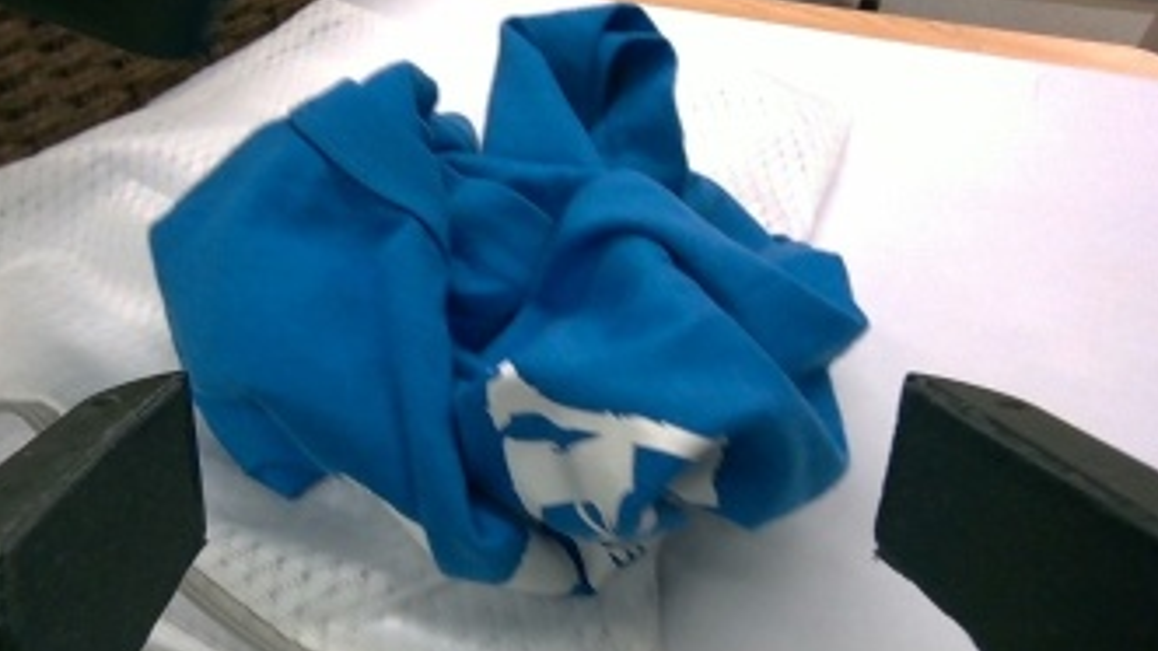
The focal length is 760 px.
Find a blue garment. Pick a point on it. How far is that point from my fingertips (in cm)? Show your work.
Where the fingertips would meet: pixel (531, 397), depth ≈ 11.2 cm
Blue garment: pixel (502, 327), depth ≈ 16.4 cm
Ahead = object depth - fingertip depth = 16.4 - 11.2 = 5.2 cm
Right of the fingertips ≈ -0.2 cm
Down from the fingertips ≈ -1.2 cm
Straight-line distance = √(ahead² + right² + down²) = √(5.2² + (-0.2)² + (-1.2)²) = 5.3 cm
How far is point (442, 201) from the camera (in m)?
0.165
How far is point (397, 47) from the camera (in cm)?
37.7
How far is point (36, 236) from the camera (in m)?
0.266
